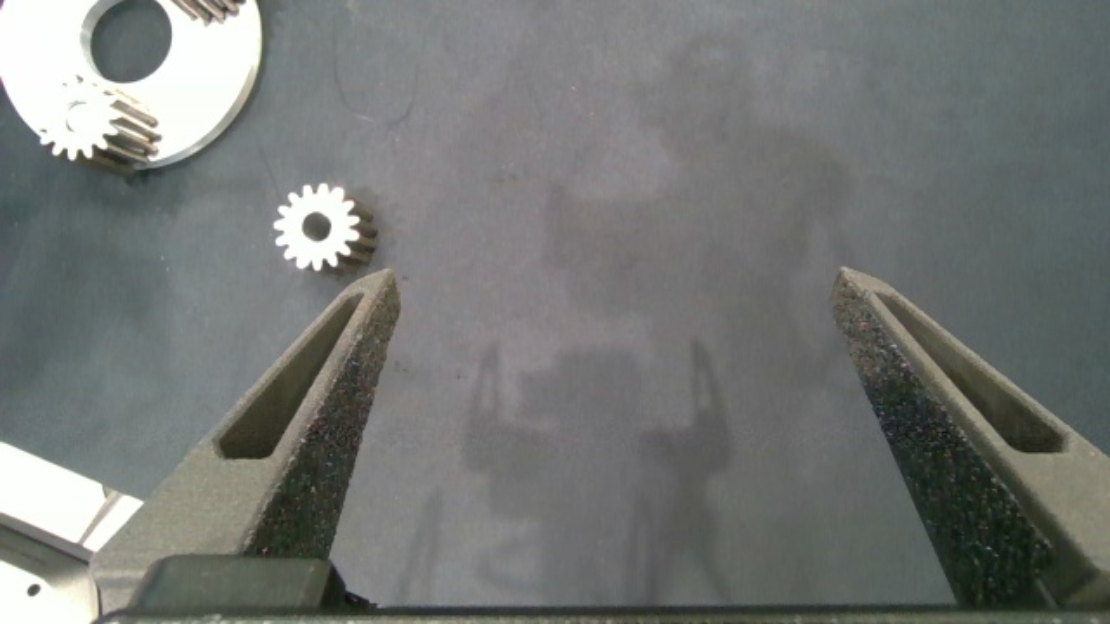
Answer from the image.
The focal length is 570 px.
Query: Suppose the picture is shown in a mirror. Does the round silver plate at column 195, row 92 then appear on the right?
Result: yes
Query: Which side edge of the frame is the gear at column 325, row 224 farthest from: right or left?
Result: right
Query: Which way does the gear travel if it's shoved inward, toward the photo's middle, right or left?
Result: right
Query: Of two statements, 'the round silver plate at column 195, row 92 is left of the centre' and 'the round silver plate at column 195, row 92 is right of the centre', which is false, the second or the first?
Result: the second
